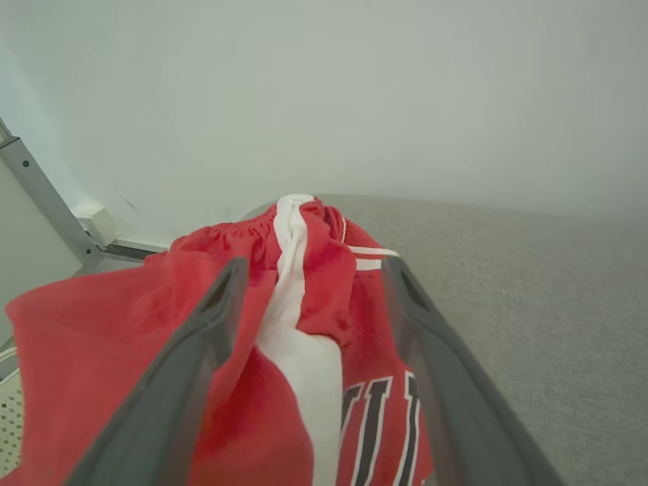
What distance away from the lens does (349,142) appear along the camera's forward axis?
1.550 ft

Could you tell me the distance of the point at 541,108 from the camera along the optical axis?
38.5cm

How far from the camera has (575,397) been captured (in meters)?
0.169

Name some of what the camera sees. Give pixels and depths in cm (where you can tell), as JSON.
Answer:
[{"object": "grey metal post", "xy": [40, 196], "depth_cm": 61.4}, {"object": "garment", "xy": [95, 337]}]

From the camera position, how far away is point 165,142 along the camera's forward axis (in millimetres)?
551

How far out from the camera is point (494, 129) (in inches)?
16.25

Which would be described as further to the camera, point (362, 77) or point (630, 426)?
point (362, 77)

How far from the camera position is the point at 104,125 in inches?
22.08

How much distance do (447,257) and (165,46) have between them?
480 mm

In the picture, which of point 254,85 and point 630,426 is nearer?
point 630,426

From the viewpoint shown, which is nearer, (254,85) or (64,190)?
(254,85)

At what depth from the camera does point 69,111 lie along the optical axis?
0.562m

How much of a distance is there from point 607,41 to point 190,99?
20.63 inches

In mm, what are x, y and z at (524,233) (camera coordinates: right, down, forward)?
(177, -9, 290)

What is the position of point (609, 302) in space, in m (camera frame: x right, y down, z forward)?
(0.193, 0.040, 0.217)

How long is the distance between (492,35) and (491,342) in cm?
33.9

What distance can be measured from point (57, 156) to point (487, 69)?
78.1 cm

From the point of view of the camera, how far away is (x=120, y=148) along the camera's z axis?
58.3cm
